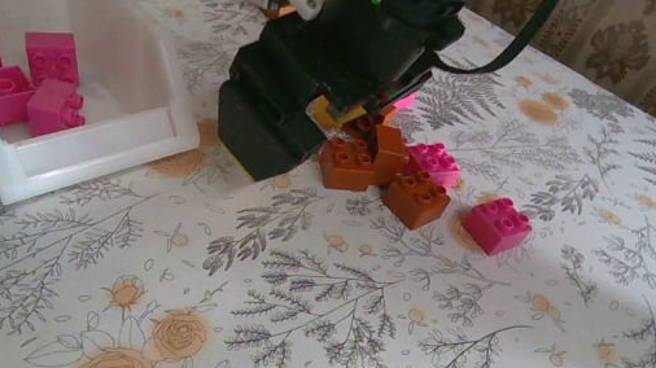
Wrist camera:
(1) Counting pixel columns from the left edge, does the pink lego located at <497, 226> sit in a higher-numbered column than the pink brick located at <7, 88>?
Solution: yes
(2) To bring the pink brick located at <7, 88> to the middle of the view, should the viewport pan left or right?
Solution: left
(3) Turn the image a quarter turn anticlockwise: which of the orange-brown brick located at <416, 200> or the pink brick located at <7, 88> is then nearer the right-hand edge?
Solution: the orange-brown brick
